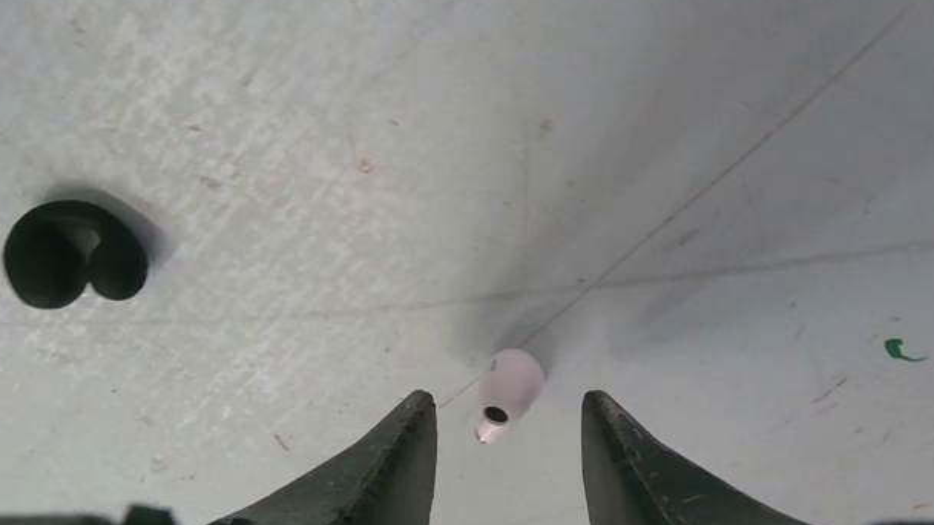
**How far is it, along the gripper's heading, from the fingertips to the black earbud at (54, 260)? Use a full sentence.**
The forward distance from the fingertips along the gripper's pointing direction to the black earbud at (54, 260) is 17 millimetres.

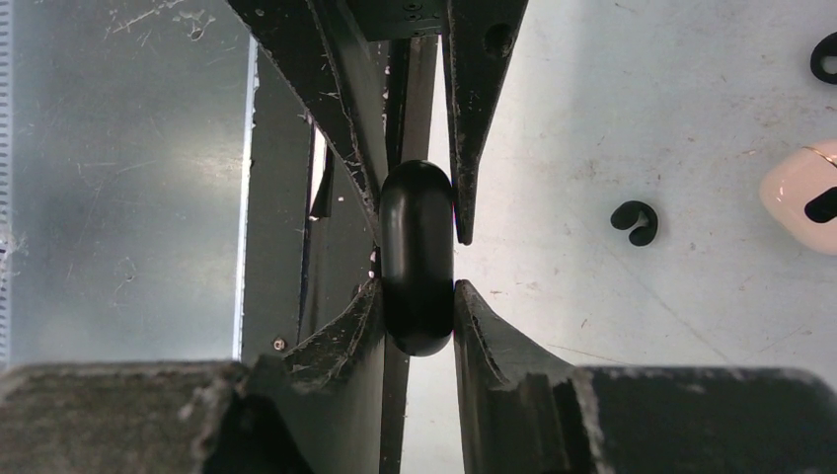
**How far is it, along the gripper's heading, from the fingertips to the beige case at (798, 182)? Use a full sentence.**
The forward distance from the fingertips along the gripper's pointing direction to the beige case at (798, 182) is 70 millimetres.

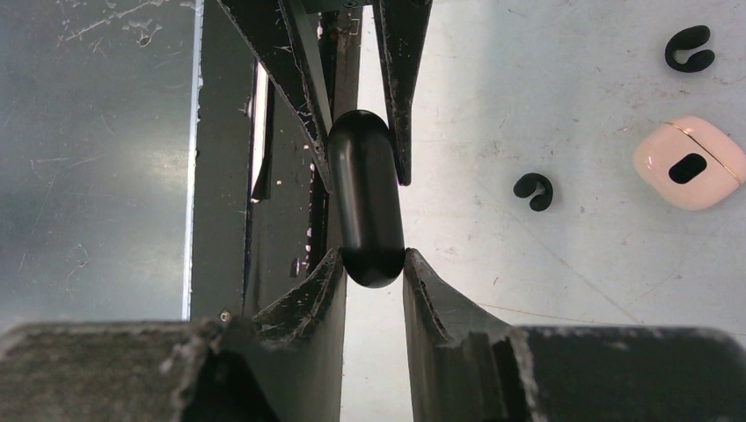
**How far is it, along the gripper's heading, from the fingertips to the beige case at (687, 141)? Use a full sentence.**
The forward distance from the fingertips along the gripper's pointing direction to the beige case at (687, 141) is 87 millimetres.

